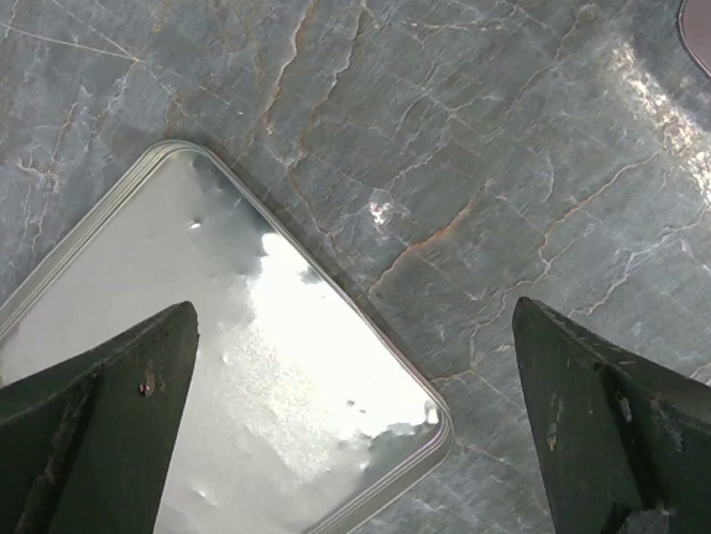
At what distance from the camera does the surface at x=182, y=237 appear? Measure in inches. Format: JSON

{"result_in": 10.1}

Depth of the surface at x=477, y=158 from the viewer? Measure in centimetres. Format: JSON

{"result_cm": 22.9}

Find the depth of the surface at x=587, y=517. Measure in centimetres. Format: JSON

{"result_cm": 10.3}

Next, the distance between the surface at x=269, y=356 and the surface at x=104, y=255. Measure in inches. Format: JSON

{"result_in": 3.5}

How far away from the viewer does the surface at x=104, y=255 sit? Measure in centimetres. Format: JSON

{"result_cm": 26.6}

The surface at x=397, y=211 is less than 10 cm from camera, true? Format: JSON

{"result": false}

